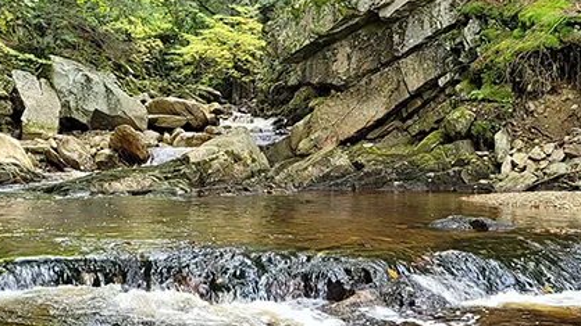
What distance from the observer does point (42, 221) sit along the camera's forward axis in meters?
8.66

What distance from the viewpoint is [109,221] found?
8.73 metres

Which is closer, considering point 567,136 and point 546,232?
point 546,232

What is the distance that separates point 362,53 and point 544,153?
457cm

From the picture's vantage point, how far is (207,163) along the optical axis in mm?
13200

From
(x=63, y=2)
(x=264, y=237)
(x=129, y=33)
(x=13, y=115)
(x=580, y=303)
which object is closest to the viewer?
(x=580, y=303)

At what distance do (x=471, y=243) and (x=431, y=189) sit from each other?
503 cm

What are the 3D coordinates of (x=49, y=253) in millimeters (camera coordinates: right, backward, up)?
(-2373, -6546, -889)

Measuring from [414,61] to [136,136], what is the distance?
6.38m

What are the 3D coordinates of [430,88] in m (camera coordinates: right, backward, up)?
(2.80, -13.88, 1.53)

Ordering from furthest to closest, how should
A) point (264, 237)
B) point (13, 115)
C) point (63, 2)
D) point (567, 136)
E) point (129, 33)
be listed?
point (129, 33)
point (63, 2)
point (13, 115)
point (567, 136)
point (264, 237)

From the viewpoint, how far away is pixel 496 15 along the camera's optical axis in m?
13.6

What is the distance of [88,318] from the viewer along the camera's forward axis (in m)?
4.97

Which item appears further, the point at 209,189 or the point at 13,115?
the point at 13,115

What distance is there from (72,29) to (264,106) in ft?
24.0

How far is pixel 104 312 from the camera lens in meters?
5.17

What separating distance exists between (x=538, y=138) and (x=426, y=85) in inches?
101

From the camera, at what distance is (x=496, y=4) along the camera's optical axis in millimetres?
13820

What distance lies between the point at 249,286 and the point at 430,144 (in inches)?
303

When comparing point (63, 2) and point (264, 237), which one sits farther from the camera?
point (63, 2)

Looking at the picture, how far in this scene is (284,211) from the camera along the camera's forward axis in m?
9.85

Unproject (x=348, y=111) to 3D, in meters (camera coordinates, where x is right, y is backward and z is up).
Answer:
(1.22, -14.61, 1.12)

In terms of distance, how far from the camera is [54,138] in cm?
1652
